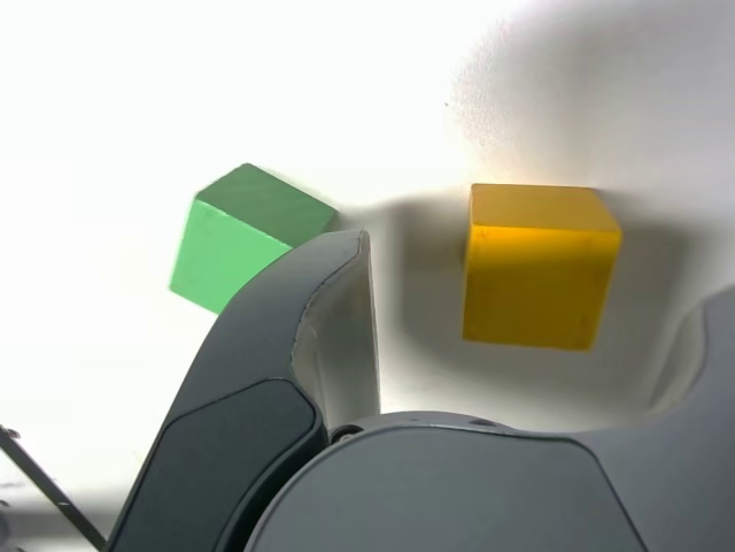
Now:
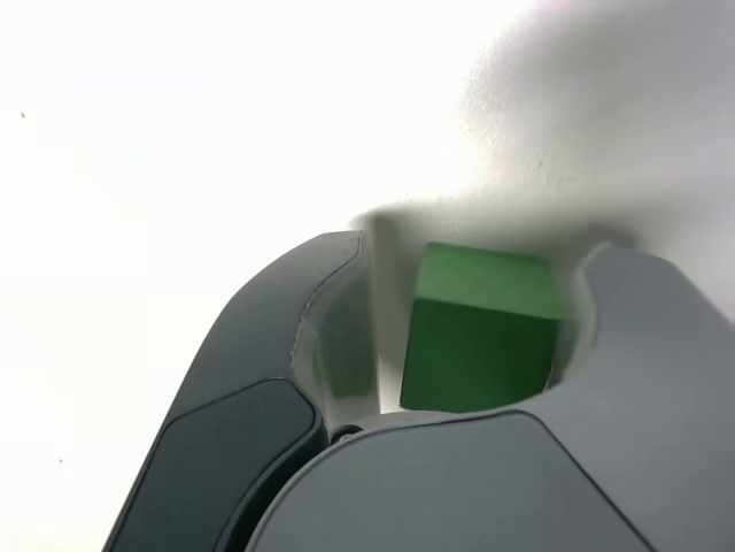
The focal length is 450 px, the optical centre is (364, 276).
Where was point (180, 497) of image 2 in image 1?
on the gripper
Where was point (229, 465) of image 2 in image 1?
on the gripper
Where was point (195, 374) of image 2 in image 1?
on the gripper
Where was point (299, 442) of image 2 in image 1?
on the gripper
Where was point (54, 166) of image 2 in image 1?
out of view
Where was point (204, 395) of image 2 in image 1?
on the gripper
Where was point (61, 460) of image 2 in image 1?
out of view
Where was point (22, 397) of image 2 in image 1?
out of view
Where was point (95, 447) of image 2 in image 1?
out of view
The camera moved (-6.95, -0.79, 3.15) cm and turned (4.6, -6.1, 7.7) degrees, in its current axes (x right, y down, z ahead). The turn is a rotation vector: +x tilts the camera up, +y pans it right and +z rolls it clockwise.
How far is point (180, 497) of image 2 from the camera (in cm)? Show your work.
Same point in image 1: it moves with the camera, so can't triangulate
Estimated depth ≈ 6.0 cm
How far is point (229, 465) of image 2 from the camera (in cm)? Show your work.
Same point in image 1: it moves with the camera, so can't triangulate
Estimated depth ≈ 6.3 cm
